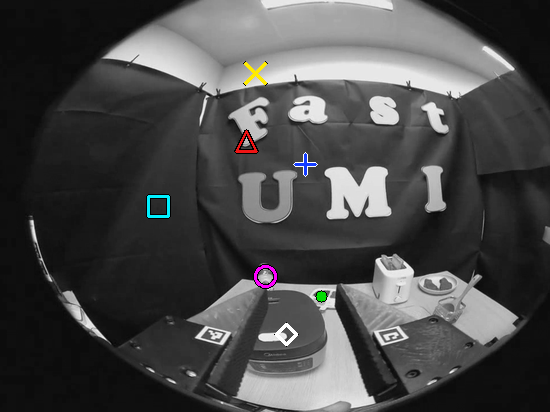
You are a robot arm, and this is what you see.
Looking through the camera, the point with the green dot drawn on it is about 68.8cm away.
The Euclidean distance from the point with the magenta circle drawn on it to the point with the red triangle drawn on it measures 84.0cm.
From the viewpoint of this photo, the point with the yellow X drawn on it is 108.9cm away.
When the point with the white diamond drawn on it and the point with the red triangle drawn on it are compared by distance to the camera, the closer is the point with the white diamond drawn on it.
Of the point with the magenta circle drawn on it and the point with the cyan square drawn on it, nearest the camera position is the point with the magenta circle drawn on it.
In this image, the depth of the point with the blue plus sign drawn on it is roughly 95.1cm.
